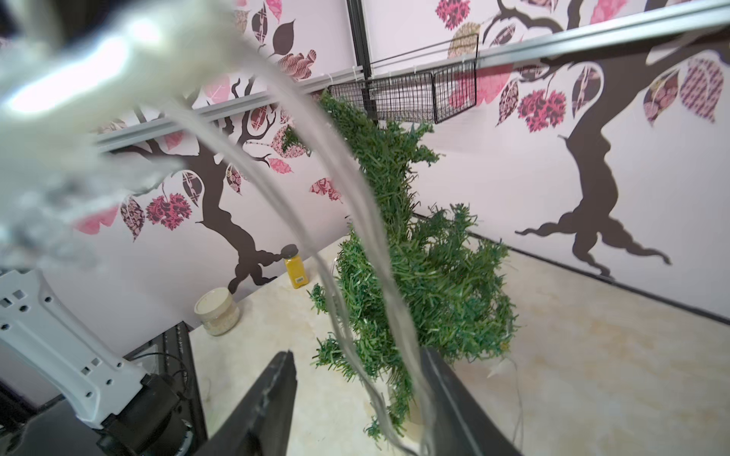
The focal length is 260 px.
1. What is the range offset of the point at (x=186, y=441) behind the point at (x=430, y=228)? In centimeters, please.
5.1 cm
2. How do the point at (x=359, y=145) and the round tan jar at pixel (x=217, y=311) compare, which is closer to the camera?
the point at (x=359, y=145)
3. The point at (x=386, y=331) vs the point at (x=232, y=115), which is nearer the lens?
the point at (x=386, y=331)
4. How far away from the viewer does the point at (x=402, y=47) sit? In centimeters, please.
69.2 cm
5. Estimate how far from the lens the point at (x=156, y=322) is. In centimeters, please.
64.7 cm
